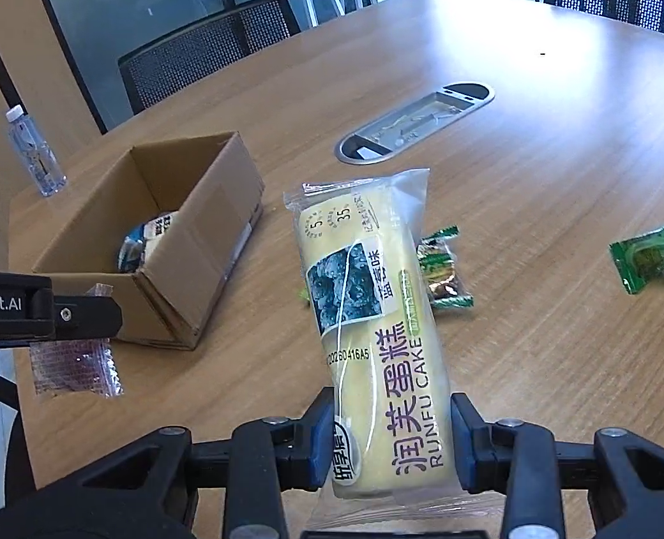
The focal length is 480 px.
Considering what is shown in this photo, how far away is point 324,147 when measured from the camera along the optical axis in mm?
589

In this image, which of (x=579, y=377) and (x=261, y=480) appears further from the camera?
(x=579, y=377)

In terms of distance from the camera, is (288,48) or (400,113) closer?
(400,113)

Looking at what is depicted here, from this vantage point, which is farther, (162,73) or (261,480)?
(162,73)

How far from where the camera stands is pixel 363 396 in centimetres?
12.9

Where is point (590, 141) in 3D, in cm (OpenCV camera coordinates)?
(29.0, -15.1, 47.5)

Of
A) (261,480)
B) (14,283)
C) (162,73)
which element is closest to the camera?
(261,480)

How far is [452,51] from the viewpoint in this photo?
736 millimetres

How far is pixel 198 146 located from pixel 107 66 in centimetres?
186.2

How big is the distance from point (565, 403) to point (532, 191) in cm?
23.3

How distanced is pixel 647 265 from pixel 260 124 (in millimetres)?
561

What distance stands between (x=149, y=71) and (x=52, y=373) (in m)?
1.027

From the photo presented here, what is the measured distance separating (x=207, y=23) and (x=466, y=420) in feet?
3.862

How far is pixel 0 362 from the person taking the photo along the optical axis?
5.196 feet

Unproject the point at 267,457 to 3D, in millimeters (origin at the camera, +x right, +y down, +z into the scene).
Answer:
(-12, 34, 81)

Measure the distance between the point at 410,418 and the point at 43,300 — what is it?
12.1 centimetres

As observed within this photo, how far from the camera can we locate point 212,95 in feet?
2.803

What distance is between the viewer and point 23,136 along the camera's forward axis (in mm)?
679

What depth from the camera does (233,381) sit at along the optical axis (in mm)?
365

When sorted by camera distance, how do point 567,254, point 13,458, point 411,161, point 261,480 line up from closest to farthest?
point 261,480
point 567,254
point 411,161
point 13,458

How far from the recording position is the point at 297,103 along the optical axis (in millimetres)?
715

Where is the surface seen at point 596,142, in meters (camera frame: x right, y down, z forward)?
(0.297, -0.149, 0.471)

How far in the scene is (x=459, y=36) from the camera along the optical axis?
0.786 m
